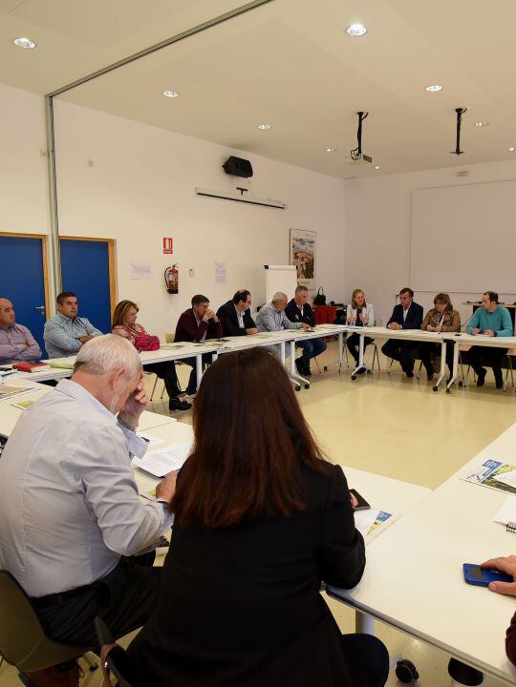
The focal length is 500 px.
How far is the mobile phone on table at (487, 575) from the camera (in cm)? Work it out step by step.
Edges: (463, 573), (512, 580)
Real span ≈ 12.8 cm
Span in the image = √((512 - 463)² + (580 - 573)²) = 49 px
Depth = focal length · real span / span in the image = 500 · 12.8 / 49 = 130.6 cm
